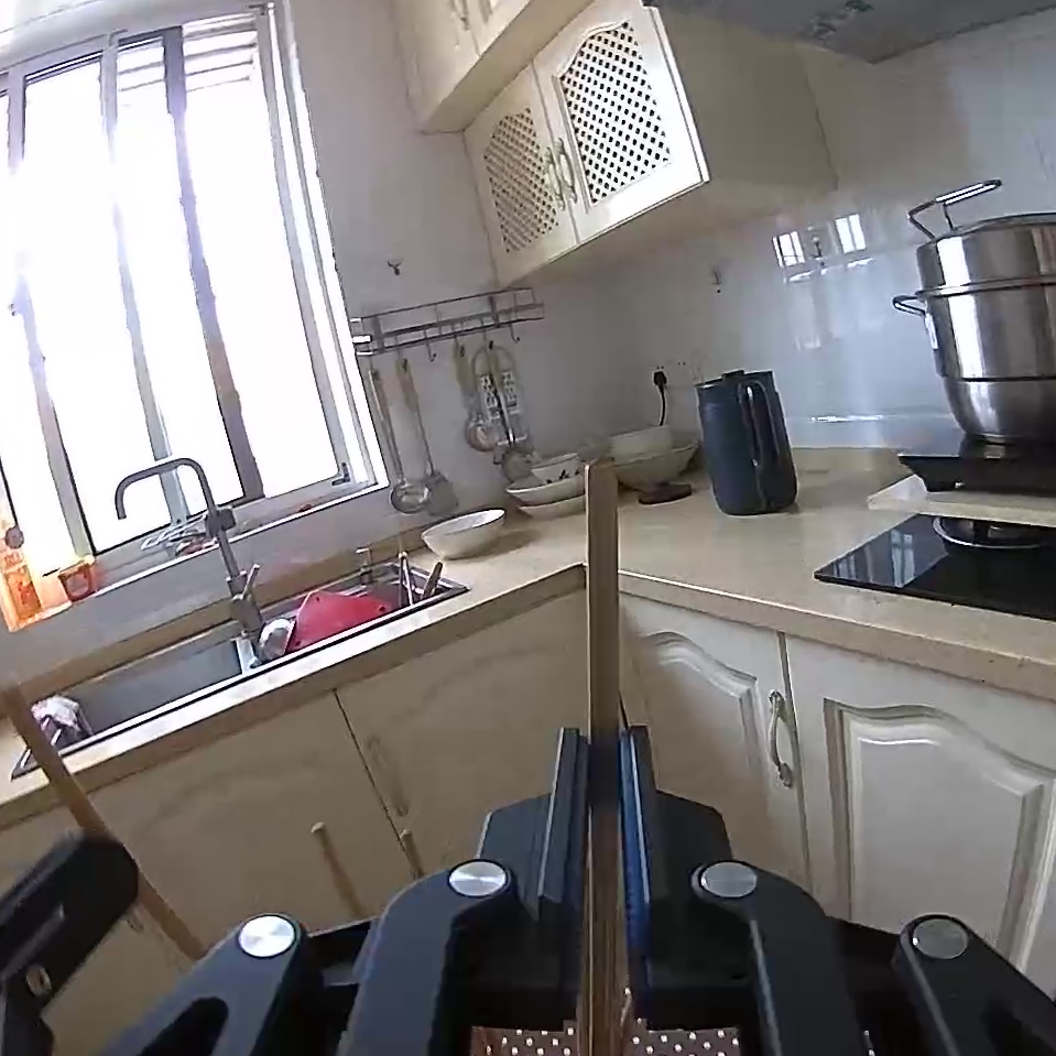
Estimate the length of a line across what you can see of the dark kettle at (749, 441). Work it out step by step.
Real size ≈ 14.1 cm
Endpoints: (705, 452), (787, 433)
Apparent size = sqrt((787 - 705)^2 + (452 - 433)^2) = 84 px
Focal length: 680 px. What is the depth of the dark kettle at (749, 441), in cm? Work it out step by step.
Depth = focal length * real size / apparent size = 680 * 14.1 / 84 = 114.1 cm
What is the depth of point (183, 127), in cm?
112.8
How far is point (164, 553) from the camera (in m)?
1.267
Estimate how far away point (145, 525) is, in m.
1.273
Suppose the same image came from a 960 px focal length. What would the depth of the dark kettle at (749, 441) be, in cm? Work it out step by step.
Depth = focal length * real size / apparent size = 960 * 14.1 / 84 = 161.1 cm
